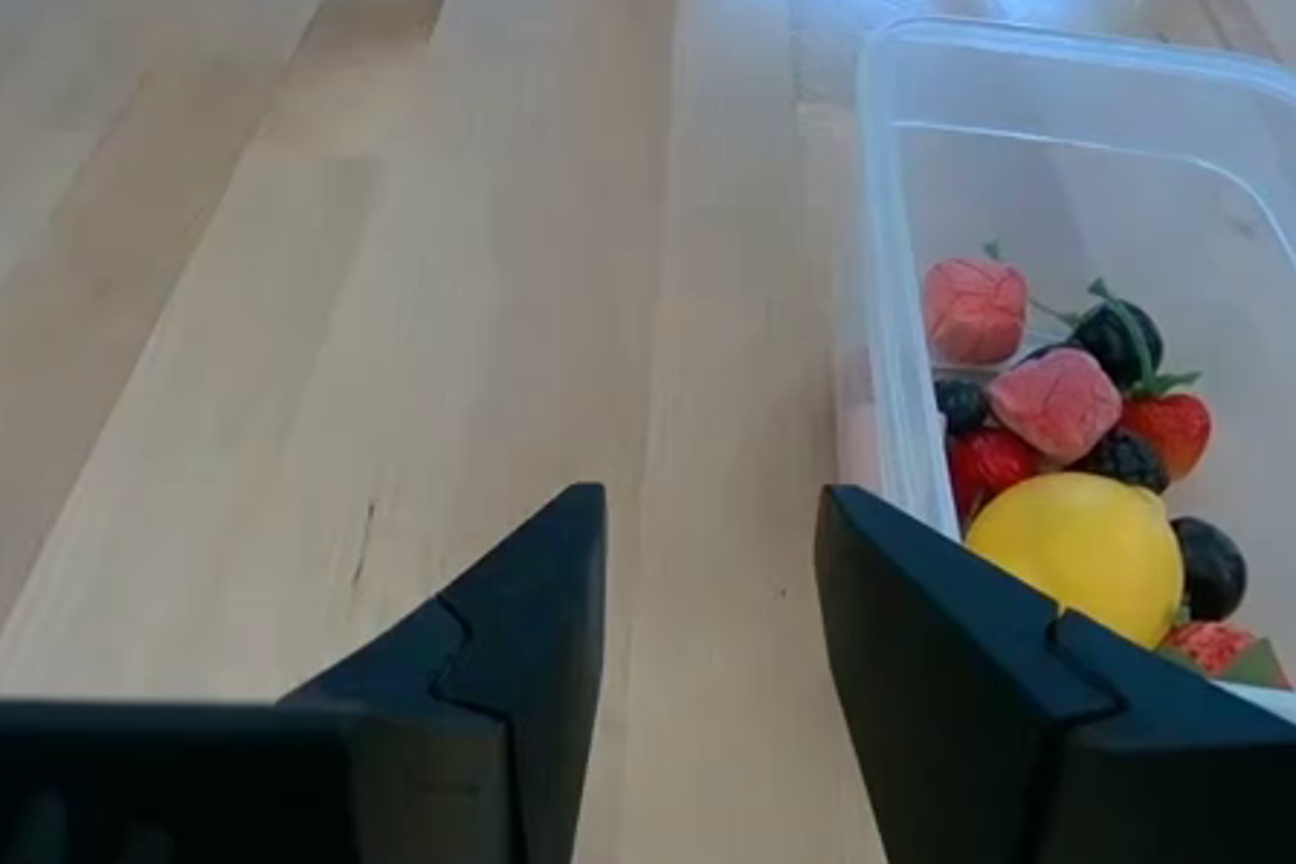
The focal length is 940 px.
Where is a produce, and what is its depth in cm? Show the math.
Position in the image: (1053, 398)
Endpoints: (1020, 365), (1094, 439)
Apparent size = sqrt((1094 - 1020)**2 + (439 - 365)**2) = 105 px
Actual size ~ 2.7 cm
Depth = focal length * actual size / apparent size = 940 * 2.7 / 105 = 24.2 cm
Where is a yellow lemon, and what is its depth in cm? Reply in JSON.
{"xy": [1074, 532], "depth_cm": 21.9}
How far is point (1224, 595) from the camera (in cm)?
23.3
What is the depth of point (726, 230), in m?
0.319
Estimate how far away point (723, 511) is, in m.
0.252
